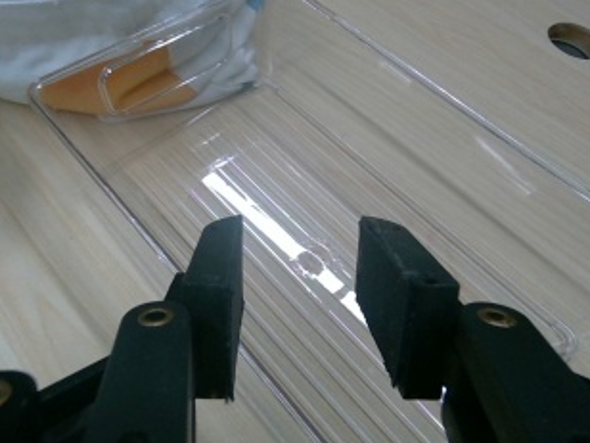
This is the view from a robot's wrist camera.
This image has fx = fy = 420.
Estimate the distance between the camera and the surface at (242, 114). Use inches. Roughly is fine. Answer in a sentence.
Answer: Measured from the camera, the surface at (242, 114) is 11in away.
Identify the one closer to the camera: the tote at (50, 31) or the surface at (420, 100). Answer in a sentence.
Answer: For the tote at (50, 31) versus the surface at (420, 100), closer to the camera is the tote at (50, 31).
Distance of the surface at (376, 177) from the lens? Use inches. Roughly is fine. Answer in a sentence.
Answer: The surface at (376, 177) is at a depth of 11in.
